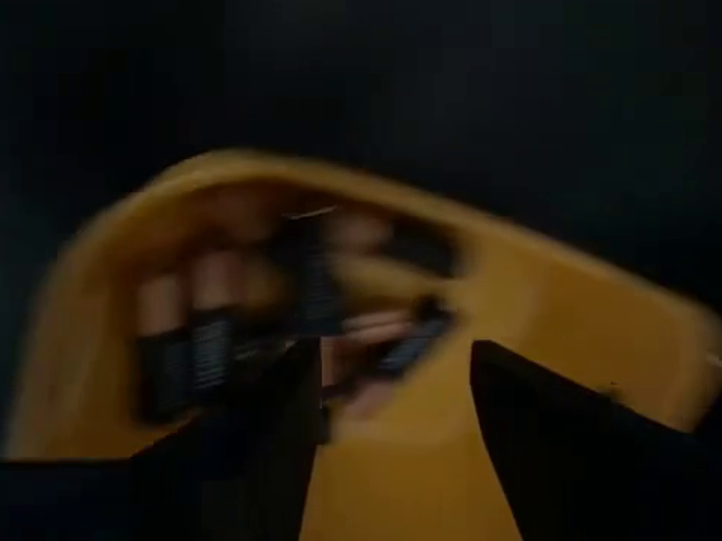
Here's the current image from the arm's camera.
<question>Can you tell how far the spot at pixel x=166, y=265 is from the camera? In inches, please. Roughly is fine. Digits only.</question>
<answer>5</answer>
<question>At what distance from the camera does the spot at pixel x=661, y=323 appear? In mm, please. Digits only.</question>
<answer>133</answer>
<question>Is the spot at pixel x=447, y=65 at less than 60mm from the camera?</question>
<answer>nope</answer>
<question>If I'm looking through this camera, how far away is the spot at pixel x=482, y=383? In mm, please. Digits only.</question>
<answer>98</answer>
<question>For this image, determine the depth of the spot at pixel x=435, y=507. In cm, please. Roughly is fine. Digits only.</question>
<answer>17</answer>
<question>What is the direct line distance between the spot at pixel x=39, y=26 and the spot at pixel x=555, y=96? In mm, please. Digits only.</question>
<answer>140</answer>
